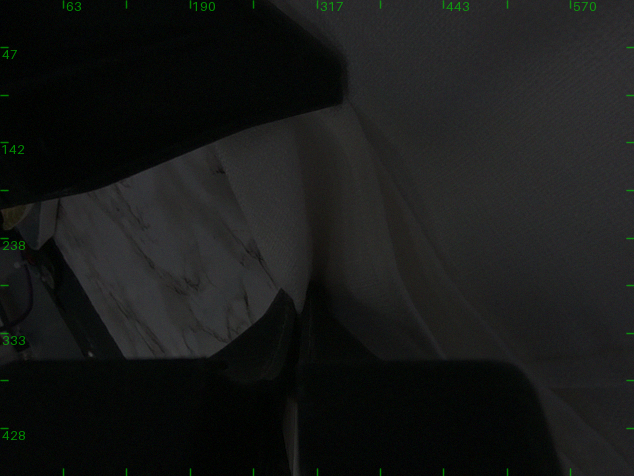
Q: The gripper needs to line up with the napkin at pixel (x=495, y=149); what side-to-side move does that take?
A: right 1.9 inches
